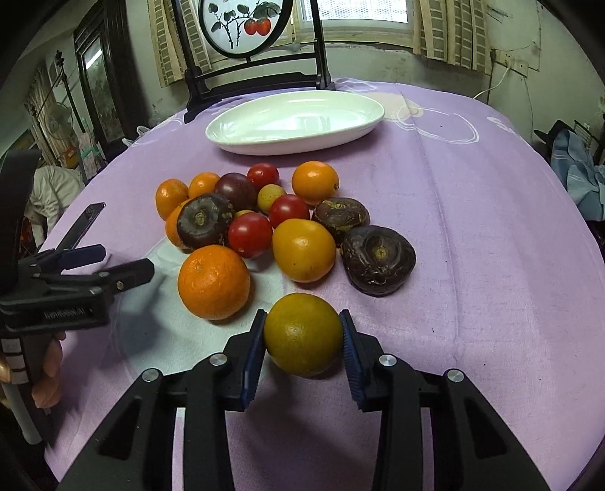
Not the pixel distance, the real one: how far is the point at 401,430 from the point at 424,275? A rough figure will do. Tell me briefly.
Close to 11 cm.

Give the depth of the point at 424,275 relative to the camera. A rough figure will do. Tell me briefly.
14 cm from the camera.

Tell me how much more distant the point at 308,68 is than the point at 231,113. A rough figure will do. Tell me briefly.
Roughly 50 cm.

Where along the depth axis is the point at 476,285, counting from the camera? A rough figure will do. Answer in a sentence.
I'd estimate 13 cm.

